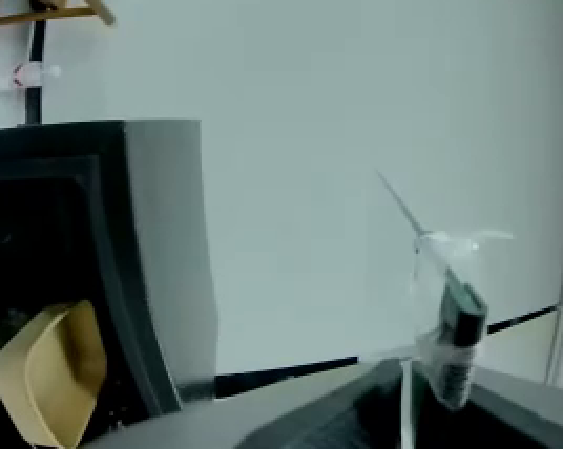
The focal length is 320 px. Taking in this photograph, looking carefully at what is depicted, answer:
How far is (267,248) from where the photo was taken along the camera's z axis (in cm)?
101.9

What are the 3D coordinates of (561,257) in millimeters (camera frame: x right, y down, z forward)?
(1366, 192, 1161)

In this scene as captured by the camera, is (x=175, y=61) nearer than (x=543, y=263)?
Yes

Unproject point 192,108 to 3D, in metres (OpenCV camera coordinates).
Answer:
(-0.264, -0.321, 0.916)

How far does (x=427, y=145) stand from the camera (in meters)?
0.993

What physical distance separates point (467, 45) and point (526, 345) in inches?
58.30

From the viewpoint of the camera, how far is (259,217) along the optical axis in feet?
3.278

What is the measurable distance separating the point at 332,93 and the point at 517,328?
136.3 cm

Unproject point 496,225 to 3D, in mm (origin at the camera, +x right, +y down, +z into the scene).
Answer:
(858, 13, 1082)

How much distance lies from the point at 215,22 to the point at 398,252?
0.940 m

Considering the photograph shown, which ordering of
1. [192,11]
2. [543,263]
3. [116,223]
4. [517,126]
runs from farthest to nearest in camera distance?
1. [543,263]
2. [517,126]
3. [192,11]
4. [116,223]

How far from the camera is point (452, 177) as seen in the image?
1.024 m

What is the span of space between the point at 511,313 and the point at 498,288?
0.613 feet

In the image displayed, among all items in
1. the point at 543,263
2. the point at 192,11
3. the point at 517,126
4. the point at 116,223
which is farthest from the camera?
the point at 543,263

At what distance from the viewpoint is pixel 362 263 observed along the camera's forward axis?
105.8cm

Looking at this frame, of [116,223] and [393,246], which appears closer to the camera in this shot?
[116,223]

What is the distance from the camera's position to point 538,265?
1.152m

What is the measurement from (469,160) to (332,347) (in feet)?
2.835

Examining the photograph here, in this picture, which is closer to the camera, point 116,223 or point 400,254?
point 116,223

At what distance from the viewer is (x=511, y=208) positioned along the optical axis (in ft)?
3.529

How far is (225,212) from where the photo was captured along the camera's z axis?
0.988 metres

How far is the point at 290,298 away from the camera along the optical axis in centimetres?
105.9

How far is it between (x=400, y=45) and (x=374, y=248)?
707mm
